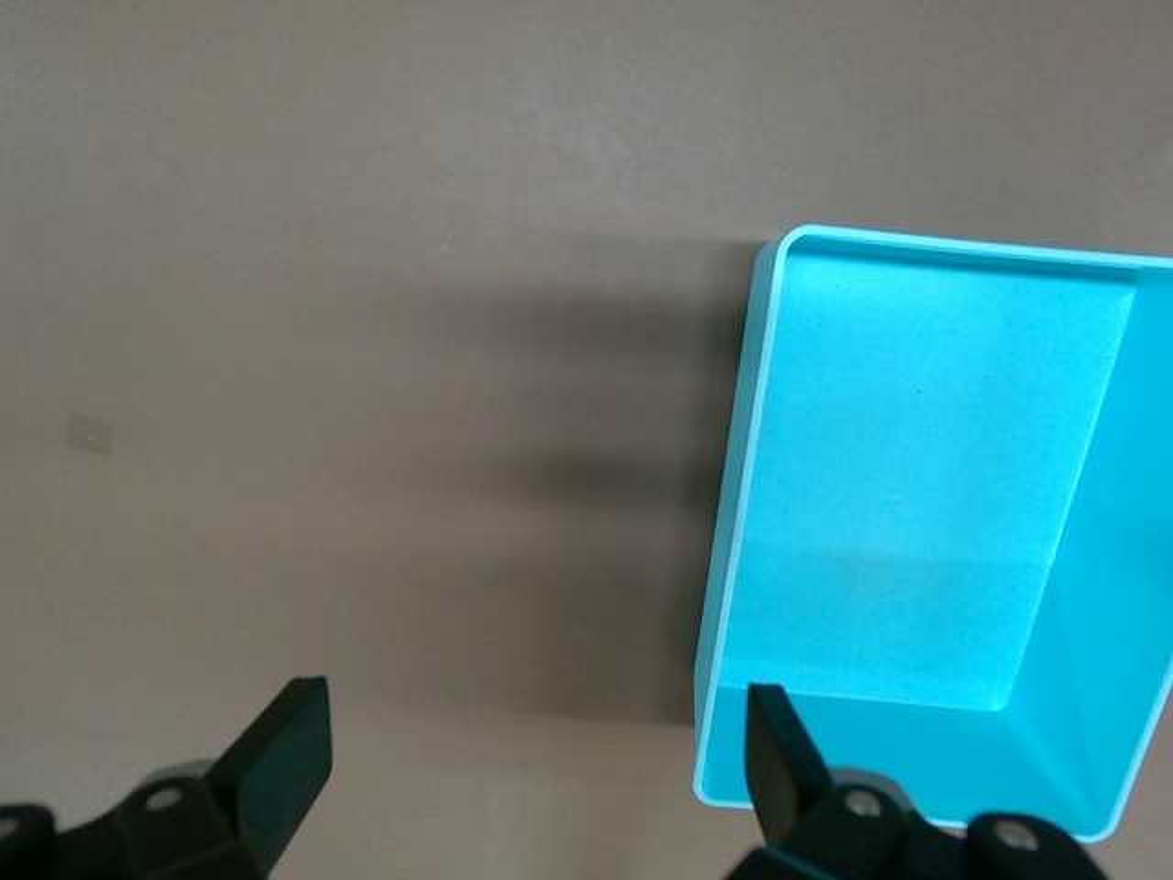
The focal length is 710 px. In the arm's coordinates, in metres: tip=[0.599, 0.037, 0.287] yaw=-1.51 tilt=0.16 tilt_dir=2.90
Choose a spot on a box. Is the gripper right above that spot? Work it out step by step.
Box: pixel (917, 530)
Where the gripper would land: (590, 416)
Error right in the picture ≈ 0.210 m
Error up in the picture ≈ -0.076 m
Picture right, in the arm's axes = (cos(yaw), sin(yaw)) = (cos(-1.51), sin(-1.51)) = (0.061, -0.998)
Picture up, in the arm's axes = (-sin(yaw), cos(yaw)) = (0.998, 0.061)
Move = error right × picture right + error up × picture up = 0.210 × (0.061, -0.998) + (-0.076) × (0.998, 0.061) = (-0.063, -0.214) m
New position = tip + move = (0.599, 0.037) + (-0.063, -0.214) = (0.536, -0.177) m
Distance to move = √((-0.063)² + (-0.214)²) = 0.223 m
Lined up (within 0.02 m)? 0.223 ≥ 0.02, so no
